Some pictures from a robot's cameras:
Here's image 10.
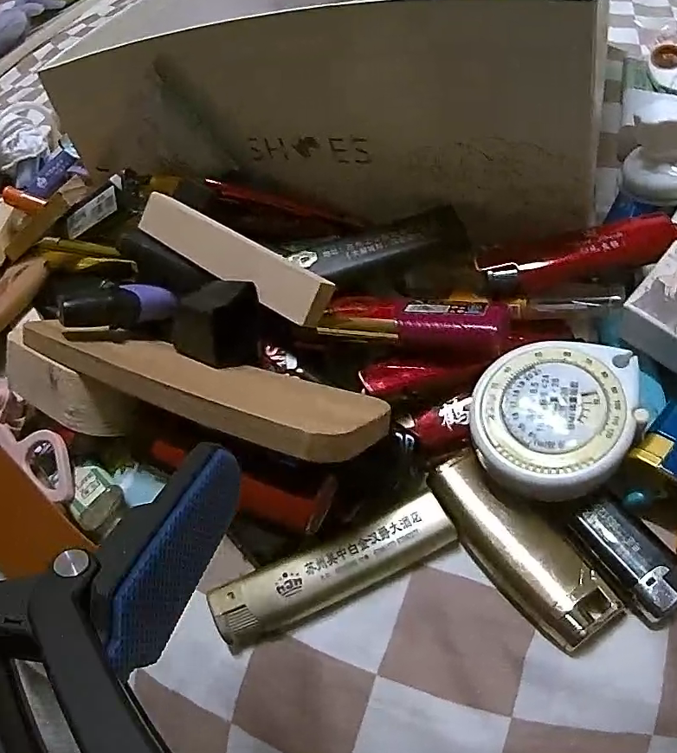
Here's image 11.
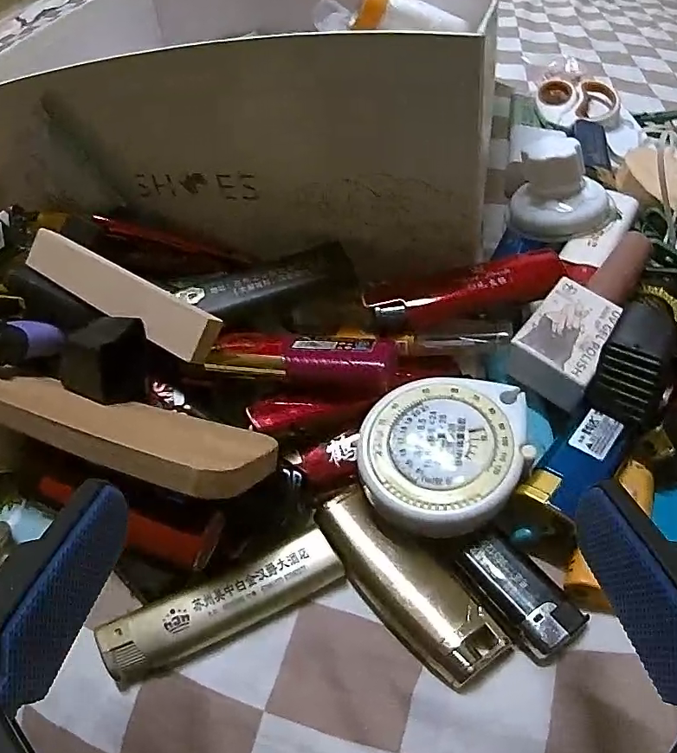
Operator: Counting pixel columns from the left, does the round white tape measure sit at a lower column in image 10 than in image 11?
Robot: no
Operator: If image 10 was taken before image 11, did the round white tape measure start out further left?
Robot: no
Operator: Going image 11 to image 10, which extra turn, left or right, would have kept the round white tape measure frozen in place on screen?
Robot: right
